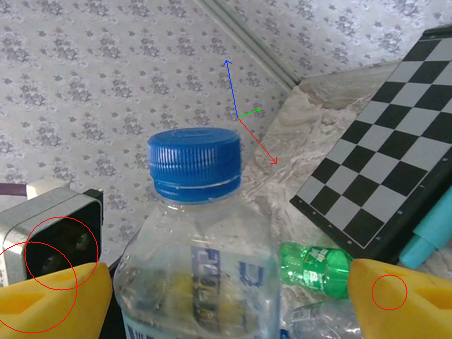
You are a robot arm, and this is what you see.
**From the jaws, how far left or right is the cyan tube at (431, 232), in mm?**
224 mm to the right.

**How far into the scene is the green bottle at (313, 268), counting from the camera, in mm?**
Around 350 mm.

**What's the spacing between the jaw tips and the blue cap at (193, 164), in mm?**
Around 39 mm.

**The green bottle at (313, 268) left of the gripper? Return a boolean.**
False

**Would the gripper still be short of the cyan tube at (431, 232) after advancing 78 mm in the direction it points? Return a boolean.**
True

